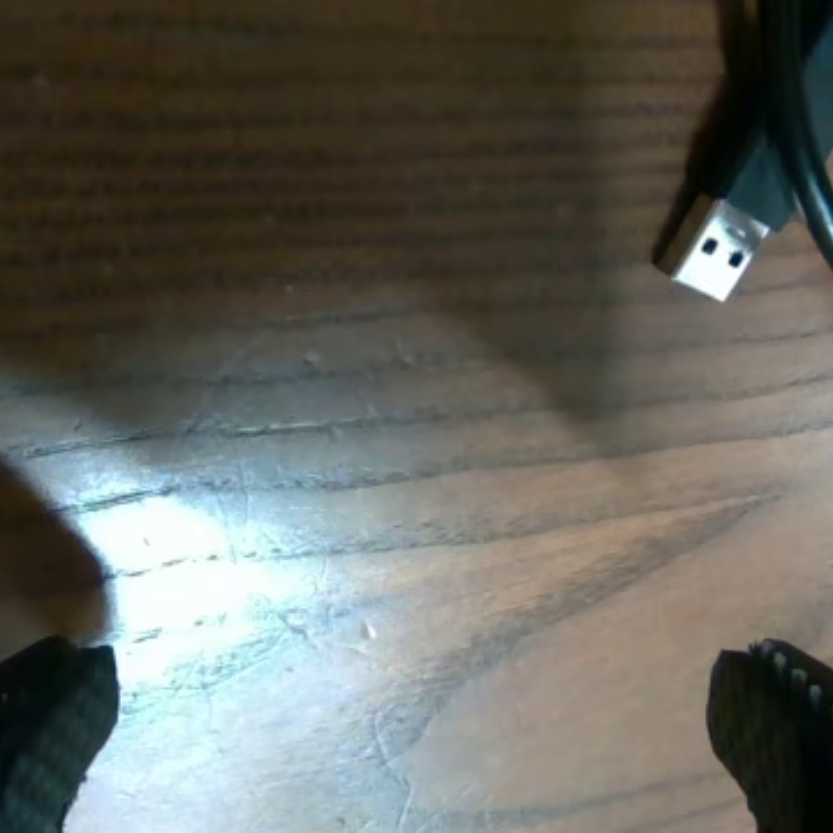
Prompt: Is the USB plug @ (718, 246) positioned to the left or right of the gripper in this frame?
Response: Right.

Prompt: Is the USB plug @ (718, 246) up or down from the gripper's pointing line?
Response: Up.

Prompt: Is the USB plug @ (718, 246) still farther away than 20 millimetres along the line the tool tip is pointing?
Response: yes

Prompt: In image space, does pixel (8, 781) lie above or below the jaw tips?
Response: Below.

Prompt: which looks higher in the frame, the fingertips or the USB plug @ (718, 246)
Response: The USB plug @ (718, 246).

